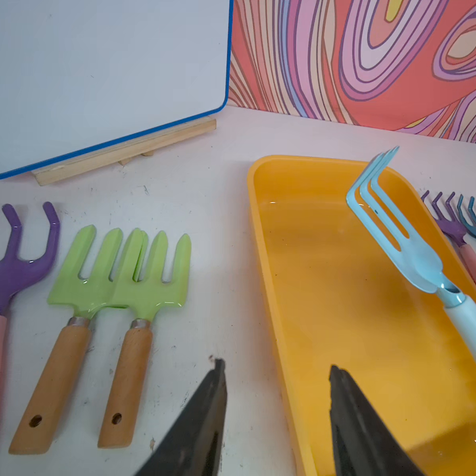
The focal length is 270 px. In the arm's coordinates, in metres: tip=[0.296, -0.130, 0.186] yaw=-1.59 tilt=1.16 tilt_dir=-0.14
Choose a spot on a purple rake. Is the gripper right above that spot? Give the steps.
Purple rake: at (5, 264)
Where the gripper would land: (219, 429)
Offset right in the picture: about -0.214 m
Offset up in the picture: about 0.115 m
Picture right, in the arm's axes = (cos(yaw), sin(yaw)) = (cos(-1.59), sin(-1.59)) = (-0.019, -1.000)
Picture up, in the arm's axes = (-sin(yaw), cos(yaw)) = (1.000, -0.019)
Move = offset right * picture right + offset up * picture up = -0.214 * (-0.019, -1.000) + 0.115 * (1.000, -0.019) = (0.119, 0.212) m
Goal = tip + move = (0.296, -0.130) + (0.119, 0.212) = (0.415, 0.082) m
Distance to move = sqrt(0.119^2 + 0.212^2) = 0.243 m
Lined up (within 0.02 m)? 0.243 >= 0.02, so no
